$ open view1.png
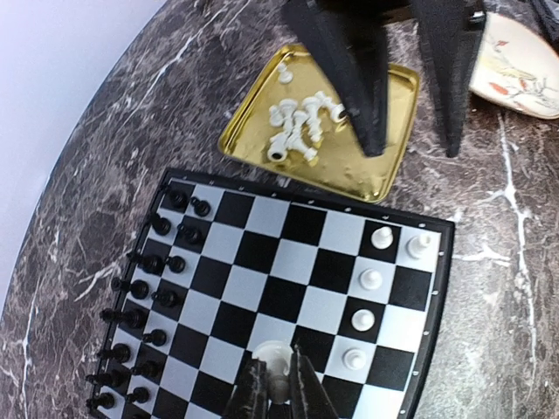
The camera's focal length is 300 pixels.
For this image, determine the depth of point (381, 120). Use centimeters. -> around 13.5 cm
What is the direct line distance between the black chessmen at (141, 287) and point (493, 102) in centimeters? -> around 41.7 cm
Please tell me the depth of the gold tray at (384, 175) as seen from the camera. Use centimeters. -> around 25.9 cm
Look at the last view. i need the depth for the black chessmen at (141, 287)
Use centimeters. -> around 25.0 cm
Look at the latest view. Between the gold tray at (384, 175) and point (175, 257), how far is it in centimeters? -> around 20.1 cm
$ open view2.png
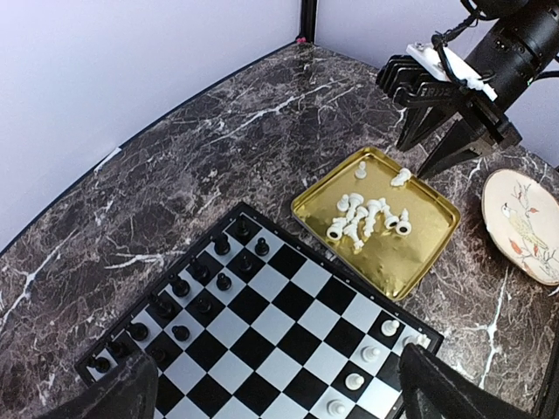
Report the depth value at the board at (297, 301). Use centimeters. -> around 29.2 cm
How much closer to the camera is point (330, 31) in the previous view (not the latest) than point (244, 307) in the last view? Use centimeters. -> 18.2 cm
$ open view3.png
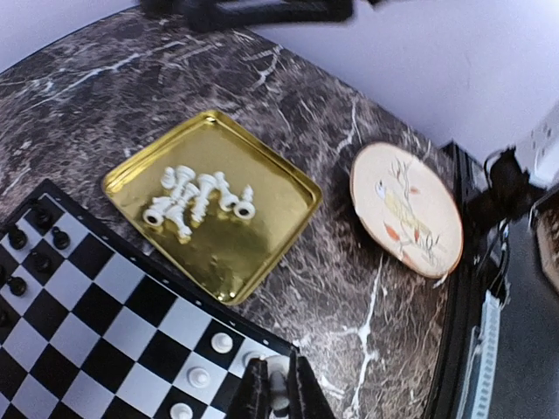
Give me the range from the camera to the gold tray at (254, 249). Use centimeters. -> around 28.5 cm
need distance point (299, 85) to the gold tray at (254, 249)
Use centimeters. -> around 30.5 cm
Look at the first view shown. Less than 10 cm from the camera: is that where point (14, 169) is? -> no
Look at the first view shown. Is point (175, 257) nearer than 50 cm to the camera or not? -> yes
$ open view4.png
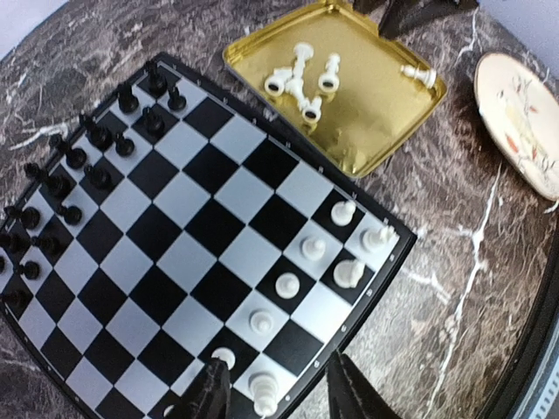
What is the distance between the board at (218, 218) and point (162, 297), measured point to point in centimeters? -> around 6.8 cm
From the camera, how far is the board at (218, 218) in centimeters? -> around 20.8 cm
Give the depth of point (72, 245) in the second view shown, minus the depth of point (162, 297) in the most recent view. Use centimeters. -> 15.6 cm
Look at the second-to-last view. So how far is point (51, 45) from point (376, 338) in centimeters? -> around 61.1 cm
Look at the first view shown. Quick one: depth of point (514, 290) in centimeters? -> around 19.5 cm
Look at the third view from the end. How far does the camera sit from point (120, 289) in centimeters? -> around 31.5 cm
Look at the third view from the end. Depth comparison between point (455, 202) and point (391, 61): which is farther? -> point (455, 202)
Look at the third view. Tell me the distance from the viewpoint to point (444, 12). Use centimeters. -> around 40.0 cm
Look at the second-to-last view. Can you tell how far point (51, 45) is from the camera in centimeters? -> around 33.9 cm
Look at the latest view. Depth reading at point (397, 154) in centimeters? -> around 25.1 cm
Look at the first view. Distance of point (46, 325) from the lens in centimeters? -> around 28.6 cm
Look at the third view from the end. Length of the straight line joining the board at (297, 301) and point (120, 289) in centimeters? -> around 20.5 cm
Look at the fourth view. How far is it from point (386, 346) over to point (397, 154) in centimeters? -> around 16.5 cm
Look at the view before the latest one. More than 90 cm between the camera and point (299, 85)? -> no
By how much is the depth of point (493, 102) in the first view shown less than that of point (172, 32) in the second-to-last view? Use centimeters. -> 17.8 cm
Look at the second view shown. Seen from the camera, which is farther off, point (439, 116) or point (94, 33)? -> point (94, 33)
